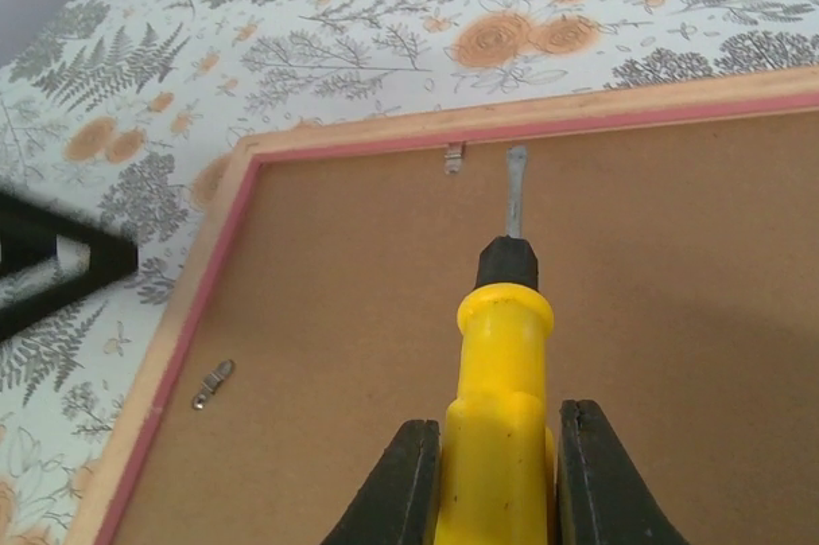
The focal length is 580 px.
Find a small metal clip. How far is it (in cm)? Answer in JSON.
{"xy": [221, 373], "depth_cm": 24.3}
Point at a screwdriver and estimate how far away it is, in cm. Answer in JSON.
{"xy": [495, 486], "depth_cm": 8.2}
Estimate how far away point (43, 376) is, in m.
0.291
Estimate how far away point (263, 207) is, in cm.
28.9
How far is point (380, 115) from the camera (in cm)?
31.8
